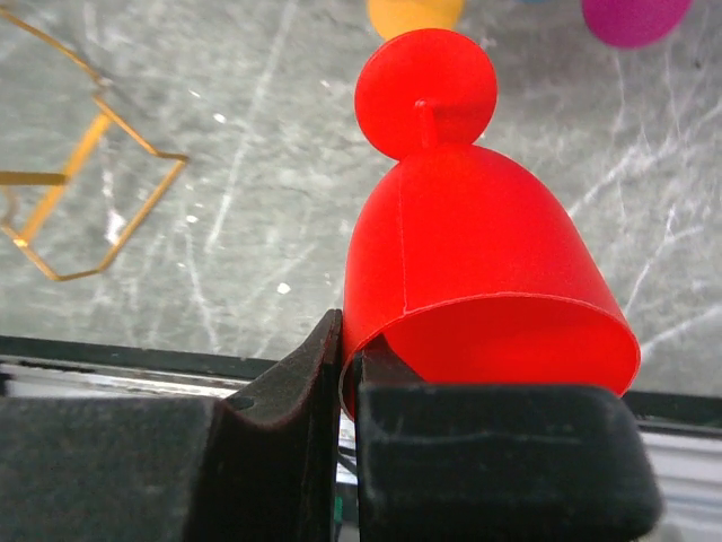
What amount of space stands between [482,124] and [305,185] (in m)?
0.19

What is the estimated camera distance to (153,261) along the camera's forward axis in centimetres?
42.4

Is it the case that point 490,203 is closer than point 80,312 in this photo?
Yes

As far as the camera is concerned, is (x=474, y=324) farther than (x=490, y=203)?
Yes

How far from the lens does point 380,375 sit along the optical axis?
0.09 metres

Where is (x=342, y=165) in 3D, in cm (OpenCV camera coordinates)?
(-2.3, -8.7, 37.7)

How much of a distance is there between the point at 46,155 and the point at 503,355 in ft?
1.51

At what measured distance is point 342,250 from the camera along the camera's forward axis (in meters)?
0.39

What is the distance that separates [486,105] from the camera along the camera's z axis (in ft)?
0.74

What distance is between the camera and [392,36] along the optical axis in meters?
0.35

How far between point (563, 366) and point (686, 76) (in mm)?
302

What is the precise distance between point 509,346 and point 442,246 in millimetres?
64

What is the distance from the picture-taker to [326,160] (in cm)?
37.8

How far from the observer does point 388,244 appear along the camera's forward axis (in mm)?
126

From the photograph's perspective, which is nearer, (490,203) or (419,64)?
(490,203)

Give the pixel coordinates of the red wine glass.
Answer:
(474, 248)

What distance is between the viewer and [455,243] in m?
0.11

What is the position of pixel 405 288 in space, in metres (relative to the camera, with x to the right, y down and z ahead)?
(0.009, 0.005, 0.109)
